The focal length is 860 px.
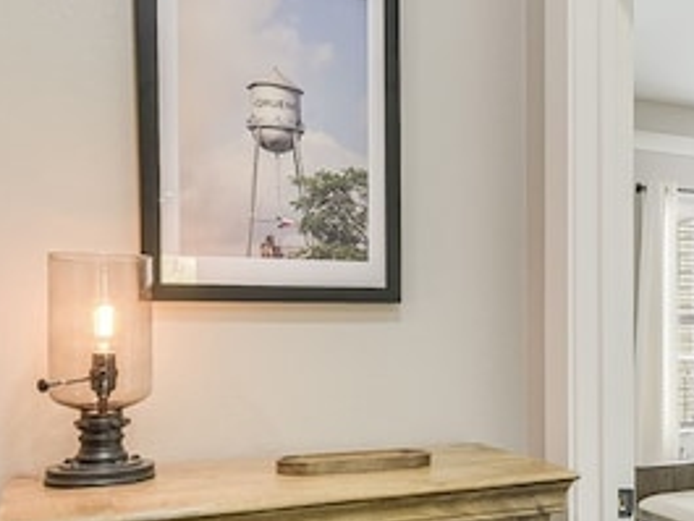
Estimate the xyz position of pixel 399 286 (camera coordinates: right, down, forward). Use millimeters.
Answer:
(107, 53, 1684)

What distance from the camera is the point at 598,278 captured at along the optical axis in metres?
1.58

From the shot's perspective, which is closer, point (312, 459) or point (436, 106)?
point (312, 459)

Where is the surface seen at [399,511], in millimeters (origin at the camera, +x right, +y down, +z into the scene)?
(79, 373, 1264)

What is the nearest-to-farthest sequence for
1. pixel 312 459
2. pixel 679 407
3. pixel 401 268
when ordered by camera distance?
pixel 312 459 → pixel 401 268 → pixel 679 407

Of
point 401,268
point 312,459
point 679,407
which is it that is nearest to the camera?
point 312,459

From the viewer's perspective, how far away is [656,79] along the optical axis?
5.01 meters

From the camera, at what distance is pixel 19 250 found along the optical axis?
5.01 feet

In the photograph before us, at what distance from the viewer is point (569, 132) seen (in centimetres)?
160

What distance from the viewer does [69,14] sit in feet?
5.19

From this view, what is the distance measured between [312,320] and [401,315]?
175mm

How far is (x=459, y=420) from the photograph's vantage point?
67.7 inches

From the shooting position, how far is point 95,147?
1.58m

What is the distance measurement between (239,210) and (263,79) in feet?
0.79

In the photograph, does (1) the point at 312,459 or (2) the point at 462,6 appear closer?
(1) the point at 312,459

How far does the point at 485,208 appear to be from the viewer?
177 centimetres

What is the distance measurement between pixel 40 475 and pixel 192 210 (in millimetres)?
493

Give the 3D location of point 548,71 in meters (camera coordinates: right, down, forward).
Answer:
(0.40, -0.37, 1.69)

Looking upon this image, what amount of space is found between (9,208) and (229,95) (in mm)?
399

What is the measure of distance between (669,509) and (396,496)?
9.48 feet

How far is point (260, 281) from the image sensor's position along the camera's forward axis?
162cm

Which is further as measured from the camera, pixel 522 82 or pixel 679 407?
pixel 679 407

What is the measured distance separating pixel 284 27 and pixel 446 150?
377 mm
